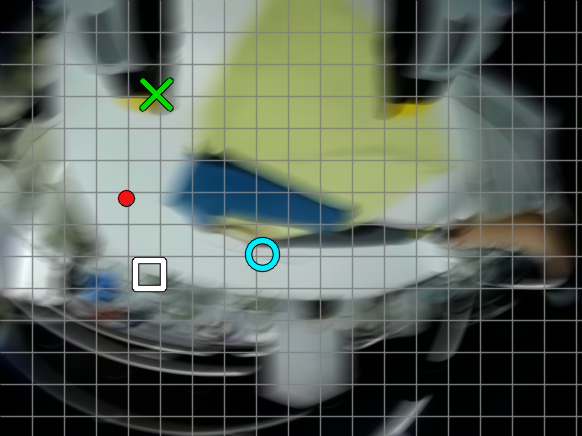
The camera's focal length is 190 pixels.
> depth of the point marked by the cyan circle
52.5 centimetres.
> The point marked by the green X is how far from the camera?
7.0 centimetres.
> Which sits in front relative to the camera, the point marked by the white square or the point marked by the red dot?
The point marked by the red dot.
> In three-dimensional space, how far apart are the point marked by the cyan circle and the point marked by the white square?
195.1 centimetres.
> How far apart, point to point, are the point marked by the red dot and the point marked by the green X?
35.1 centimetres.
